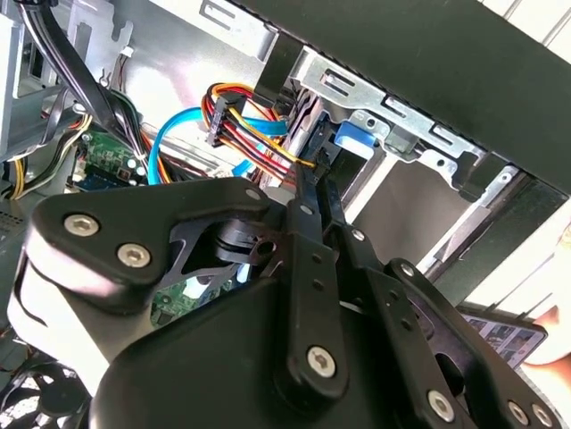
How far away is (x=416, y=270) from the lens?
0.12 m

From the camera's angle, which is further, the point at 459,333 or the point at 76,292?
the point at 459,333

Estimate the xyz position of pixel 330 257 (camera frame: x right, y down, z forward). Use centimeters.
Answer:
(1.3, 1.2, 9.7)

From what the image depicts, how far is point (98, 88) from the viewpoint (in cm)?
18.2

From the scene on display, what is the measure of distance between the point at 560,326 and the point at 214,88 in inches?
18.81

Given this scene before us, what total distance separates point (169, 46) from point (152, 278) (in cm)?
26.3

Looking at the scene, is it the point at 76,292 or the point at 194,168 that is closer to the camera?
the point at 76,292

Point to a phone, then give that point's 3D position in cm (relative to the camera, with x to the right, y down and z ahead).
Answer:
[504,333], at (25.5, 14.1, 40.5)

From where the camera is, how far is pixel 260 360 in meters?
0.07

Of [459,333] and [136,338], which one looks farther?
[459,333]

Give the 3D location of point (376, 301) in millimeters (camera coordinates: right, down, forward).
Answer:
(24, 23, 90)

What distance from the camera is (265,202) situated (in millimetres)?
117

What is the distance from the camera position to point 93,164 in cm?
31.5

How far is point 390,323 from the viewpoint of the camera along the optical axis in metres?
0.08

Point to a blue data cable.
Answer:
(155, 151)

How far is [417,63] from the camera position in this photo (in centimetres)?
11.8

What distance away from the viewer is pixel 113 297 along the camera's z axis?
0.07m

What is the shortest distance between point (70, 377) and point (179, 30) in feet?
1.10

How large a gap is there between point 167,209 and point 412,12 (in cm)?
9.7
